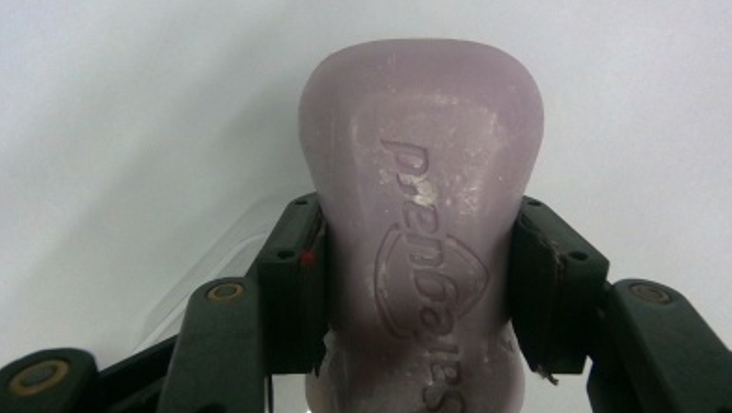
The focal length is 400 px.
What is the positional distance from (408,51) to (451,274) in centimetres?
4.5

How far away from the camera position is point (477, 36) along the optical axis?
0.474 ft

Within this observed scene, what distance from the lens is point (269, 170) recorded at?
0.497 ft

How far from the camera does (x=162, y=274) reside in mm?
157

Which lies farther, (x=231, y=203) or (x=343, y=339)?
(x=231, y=203)

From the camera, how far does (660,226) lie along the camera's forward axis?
6.01 inches

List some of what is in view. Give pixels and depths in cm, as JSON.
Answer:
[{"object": "embossed logo", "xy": [420, 222], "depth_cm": 7.8}]

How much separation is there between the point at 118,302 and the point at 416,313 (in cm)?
13.4

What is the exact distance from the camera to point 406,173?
7.7 centimetres

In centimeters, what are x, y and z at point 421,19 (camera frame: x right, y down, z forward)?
(2.0, -6.7, 14.4)

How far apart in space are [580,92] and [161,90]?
15.3 centimetres

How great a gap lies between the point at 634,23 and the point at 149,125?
0.180m

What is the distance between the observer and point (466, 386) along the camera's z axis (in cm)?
7.9

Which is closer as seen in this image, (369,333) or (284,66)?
(369,333)

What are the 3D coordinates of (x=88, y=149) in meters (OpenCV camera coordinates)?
(-0.103, -0.021, 0.151)

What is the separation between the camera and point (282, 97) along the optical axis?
14.8cm

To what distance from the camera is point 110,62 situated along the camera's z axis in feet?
0.482
